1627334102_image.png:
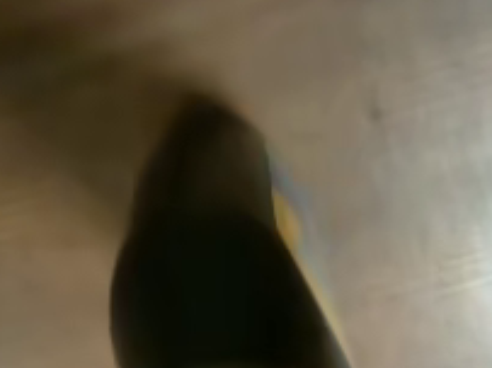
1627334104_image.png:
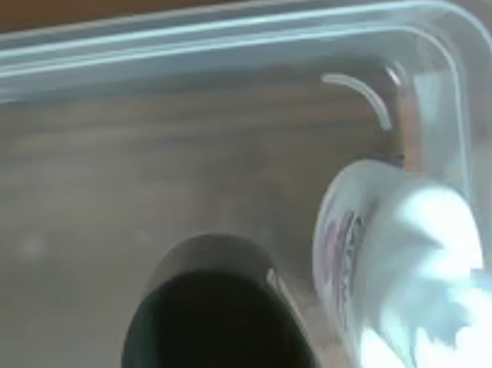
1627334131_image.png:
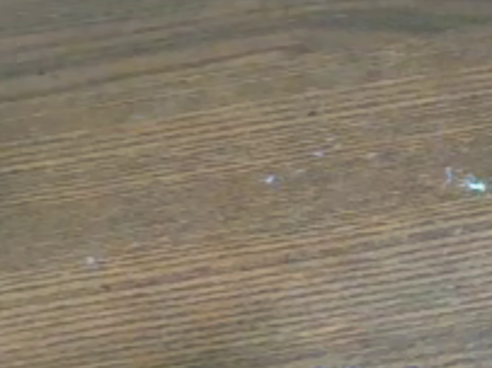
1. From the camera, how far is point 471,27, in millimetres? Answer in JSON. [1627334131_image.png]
{"value_mm": 262}
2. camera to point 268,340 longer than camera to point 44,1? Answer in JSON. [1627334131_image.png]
{"value": false}
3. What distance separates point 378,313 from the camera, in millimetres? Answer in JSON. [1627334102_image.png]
{"value_mm": 197}
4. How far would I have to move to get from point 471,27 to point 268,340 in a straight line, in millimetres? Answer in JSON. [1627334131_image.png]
{"value_mm": 128}
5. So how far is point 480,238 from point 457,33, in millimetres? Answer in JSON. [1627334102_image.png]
{"value_mm": 51}
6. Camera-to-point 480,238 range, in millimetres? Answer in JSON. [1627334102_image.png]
{"value_mm": 190}
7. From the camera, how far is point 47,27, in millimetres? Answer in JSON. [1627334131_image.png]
{"value_mm": 263}
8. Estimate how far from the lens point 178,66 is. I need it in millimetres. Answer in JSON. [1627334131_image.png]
{"value_mm": 253}
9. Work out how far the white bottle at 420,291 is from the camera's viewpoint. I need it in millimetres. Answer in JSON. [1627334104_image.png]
{"value_mm": 194}
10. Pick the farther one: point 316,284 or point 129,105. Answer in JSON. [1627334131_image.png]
{"value": "point 129,105"}
